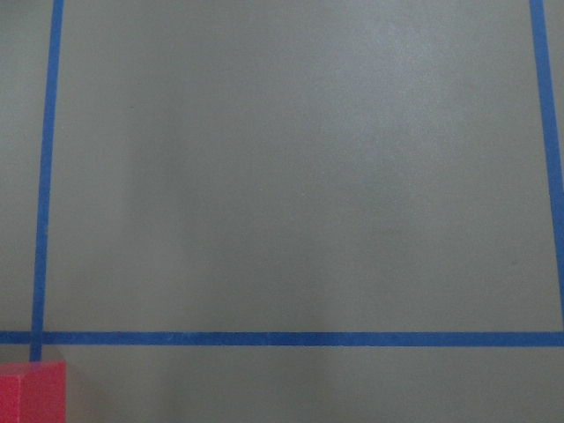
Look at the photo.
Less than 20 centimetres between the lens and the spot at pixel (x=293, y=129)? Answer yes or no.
No.
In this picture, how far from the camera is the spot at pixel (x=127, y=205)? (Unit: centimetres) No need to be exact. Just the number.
33
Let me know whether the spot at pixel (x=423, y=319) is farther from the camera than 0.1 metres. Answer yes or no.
Yes.
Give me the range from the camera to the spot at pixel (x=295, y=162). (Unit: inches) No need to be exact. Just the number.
13
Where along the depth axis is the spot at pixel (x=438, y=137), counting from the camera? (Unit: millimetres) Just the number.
309
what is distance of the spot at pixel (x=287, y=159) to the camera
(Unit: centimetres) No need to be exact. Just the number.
32
